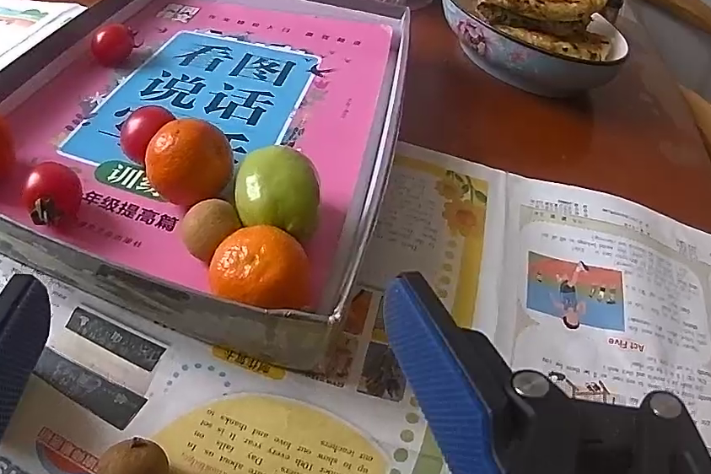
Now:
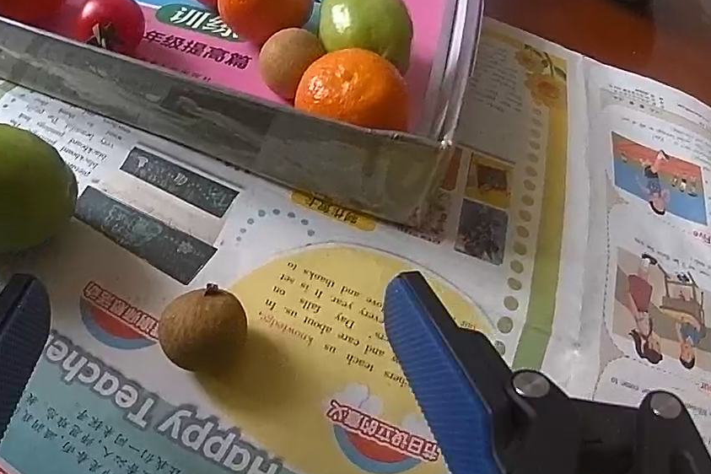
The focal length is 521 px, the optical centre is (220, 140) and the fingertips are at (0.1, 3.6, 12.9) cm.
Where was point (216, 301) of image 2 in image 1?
[141, 452]
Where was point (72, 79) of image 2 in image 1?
[20, 247]
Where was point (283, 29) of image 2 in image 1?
[202, 201]
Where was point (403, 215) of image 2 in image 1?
[308, 366]
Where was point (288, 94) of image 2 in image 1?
[204, 265]
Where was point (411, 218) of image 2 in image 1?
[315, 368]
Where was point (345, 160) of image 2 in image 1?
[250, 330]
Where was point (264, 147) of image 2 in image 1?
[183, 315]
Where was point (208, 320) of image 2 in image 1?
[134, 468]
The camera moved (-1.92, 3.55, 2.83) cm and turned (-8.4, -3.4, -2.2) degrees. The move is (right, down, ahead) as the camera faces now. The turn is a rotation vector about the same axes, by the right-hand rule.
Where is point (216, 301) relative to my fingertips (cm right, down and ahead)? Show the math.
Match in image 1: (141, 452)
Lens distortion: too large to triangulate
Depth ≈ 13.0 cm
Right of the camera ≈ -0.1 cm
Down from the camera ≈ 4.2 cm
Offset = (right, down, depth) - fingertips = (-0.1, 4.2, 13.0) - (0.1, 3.6, 12.9) = (-0.2, 0.6, 0.1) cm
Between the fingers? yes
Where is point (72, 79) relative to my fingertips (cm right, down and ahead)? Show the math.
Match in image 1: (20, 247)
Lens distortion: too large to triangulate
Depth ≈ 19.5 cm
Right of the camera ≈ -5.7 cm
Down from the camera ≈ -2.4 cm
Offset = (right, down, depth) - fingertips = (-5.7, -2.4, 19.5) - (0.1, 3.6, 12.9) = (-5.8, -6.0, 6.6) cm
Between the fingers? no
